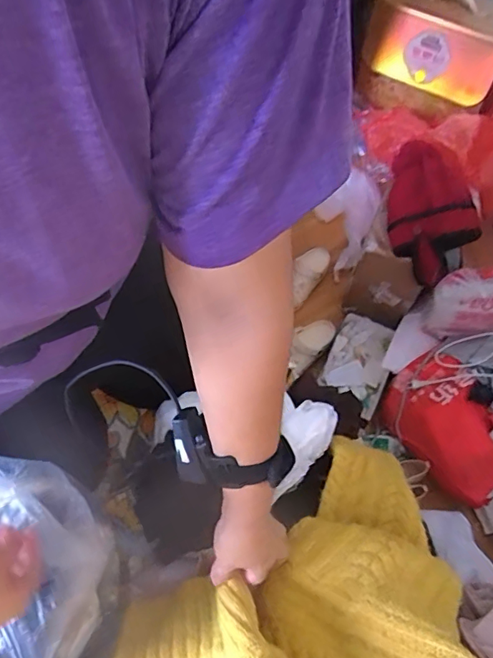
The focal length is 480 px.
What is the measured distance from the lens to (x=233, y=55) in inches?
8.14

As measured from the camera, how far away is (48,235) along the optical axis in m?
0.226

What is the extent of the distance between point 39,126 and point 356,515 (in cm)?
59.5

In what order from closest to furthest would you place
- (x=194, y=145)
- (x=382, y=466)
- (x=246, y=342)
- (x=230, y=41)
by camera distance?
(x=230, y=41), (x=194, y=145), (x=246, y=342), (x=382, y=466)

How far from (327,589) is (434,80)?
174.2cm

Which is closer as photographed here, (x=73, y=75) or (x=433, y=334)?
(x=73, y=75)

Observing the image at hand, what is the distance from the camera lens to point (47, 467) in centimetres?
49.8

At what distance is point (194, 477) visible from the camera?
443 millimetres

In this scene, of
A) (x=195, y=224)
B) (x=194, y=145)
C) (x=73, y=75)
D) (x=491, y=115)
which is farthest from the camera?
(x=491, y=115)

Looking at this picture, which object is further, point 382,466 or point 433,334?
point 433,334

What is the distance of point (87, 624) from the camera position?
0.475 metres

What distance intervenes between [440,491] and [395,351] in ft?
1.175

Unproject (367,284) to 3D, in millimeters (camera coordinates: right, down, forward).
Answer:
(313, -101, 1307)

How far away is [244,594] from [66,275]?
391 mm

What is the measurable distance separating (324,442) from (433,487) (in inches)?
21.03

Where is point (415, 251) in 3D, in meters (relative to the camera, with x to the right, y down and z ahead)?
(0.399, -0.168, 1.209)

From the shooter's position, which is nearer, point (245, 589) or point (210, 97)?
point (210, 97)

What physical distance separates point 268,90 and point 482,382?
1.082 meters

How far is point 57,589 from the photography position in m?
0.424

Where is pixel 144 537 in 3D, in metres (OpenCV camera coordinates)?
(-0.155, 0.318, 0.687)

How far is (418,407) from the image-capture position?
1.174 metres

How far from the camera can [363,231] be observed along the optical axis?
5.001 ft

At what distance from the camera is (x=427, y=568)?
21.27 inches
